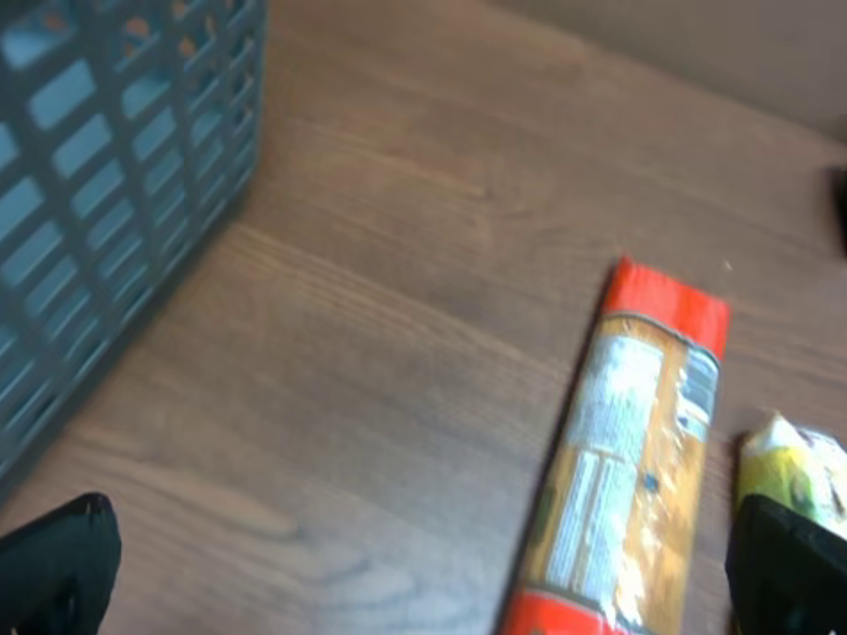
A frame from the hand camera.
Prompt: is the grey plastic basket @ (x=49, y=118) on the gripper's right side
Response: Nope.

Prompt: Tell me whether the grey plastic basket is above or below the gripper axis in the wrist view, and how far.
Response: Up: 2.0 inches.

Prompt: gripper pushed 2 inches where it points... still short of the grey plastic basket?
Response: Yep.

